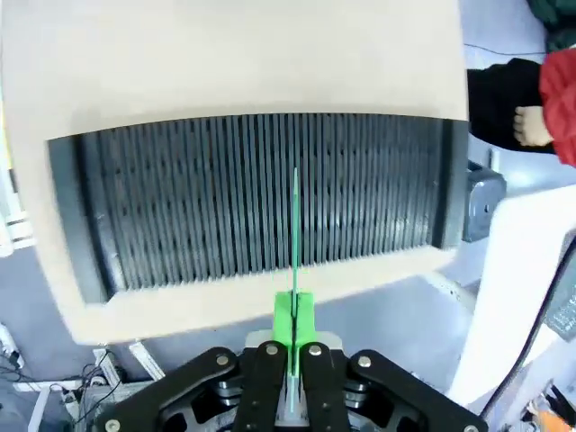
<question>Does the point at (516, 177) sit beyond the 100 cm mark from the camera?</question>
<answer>Yes</answer>
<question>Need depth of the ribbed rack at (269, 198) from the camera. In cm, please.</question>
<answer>Estimated at 34.2 cm.</answer>
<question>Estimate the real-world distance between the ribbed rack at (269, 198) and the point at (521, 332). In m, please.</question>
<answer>About 0.806 m apart.</answer>
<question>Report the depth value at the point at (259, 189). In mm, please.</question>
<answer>I'd say 337 mm.</answer>
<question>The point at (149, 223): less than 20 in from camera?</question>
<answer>Yes</answer>
